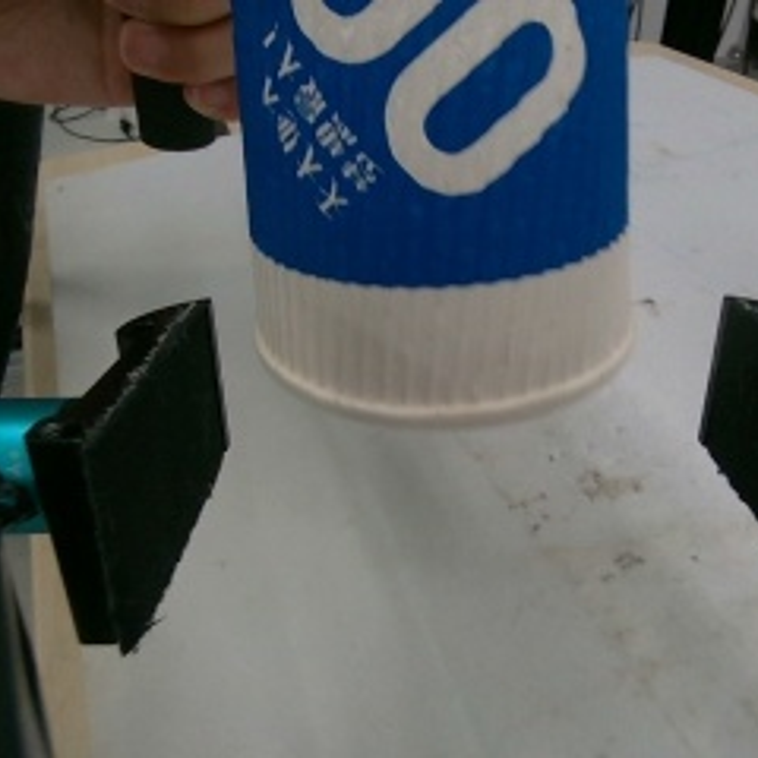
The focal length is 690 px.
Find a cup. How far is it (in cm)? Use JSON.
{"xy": [437, 108], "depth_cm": 9.4}
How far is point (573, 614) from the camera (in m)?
0.205
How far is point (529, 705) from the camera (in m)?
0.185
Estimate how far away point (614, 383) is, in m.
0.281
